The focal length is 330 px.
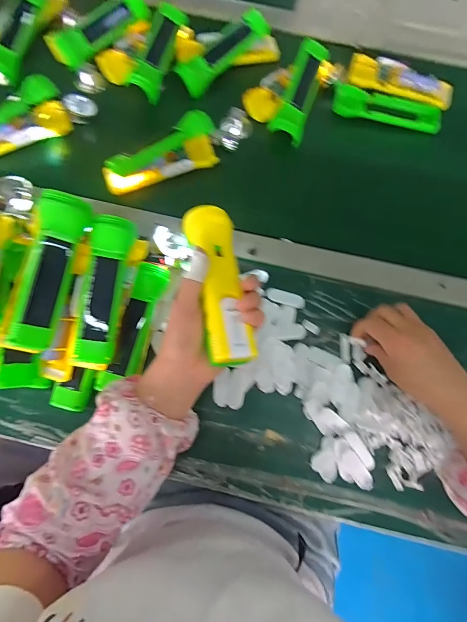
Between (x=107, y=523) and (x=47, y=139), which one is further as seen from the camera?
(x=47, y=139)

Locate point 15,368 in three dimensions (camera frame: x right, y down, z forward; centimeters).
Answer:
(-24.1, 6.4, 36.8)

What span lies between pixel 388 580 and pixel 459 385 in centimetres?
112.5

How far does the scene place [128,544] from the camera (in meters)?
0.395

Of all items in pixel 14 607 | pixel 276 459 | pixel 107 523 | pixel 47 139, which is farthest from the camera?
pixel 47 139

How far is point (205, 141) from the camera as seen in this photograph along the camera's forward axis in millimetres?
501

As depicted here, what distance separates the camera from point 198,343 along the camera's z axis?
0.313m

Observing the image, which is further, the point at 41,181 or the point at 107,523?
the point at 41,181

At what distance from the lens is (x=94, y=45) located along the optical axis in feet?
1.771

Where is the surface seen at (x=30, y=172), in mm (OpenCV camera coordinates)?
(-330, -225, 539)

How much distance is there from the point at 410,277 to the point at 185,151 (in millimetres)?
372

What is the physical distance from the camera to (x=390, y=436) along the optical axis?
1.359 feet

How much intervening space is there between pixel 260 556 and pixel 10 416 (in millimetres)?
338

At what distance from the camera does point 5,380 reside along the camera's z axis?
1.182 feet

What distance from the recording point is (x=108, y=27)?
1.792 feet

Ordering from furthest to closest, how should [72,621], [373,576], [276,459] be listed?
[373,576]
[276,459]
[72,621]

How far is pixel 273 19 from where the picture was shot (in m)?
0.590

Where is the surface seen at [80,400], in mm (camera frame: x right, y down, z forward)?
(-182, 106, 394)

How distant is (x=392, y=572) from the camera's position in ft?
3.545

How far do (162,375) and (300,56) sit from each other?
0.532m

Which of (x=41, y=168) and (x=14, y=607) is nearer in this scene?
(x=14, y=607)

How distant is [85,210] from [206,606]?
1.200 ft

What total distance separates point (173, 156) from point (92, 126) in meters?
0.181
